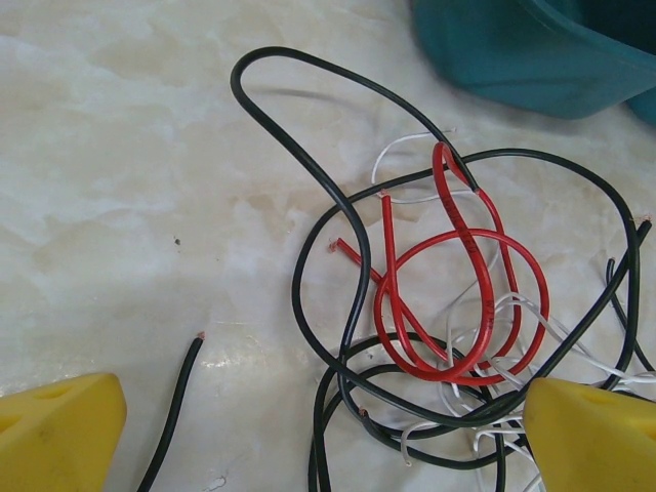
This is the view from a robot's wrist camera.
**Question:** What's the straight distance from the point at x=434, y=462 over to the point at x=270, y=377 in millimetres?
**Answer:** 76 mm

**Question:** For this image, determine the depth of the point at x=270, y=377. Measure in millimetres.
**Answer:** Roughly 148 mm.

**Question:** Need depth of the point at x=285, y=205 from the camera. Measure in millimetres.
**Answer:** The camera is 168 mm from the point at x=285, y=205.

